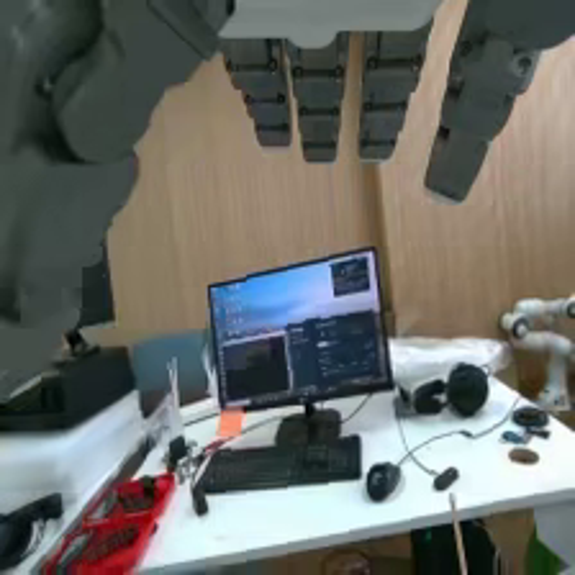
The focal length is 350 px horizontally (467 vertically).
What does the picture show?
A grey robot hand reaches over a white desk with a lit monitor, a keyboard, a mouse, headphones and a red tray of tools, in front of a wood-panelled wall.

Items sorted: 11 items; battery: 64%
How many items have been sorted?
11 items have been sorted.

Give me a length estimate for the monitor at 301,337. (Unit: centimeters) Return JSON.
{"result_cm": 52.8}

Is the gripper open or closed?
The robot hand is open, with its fingers extended.

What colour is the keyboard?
Black

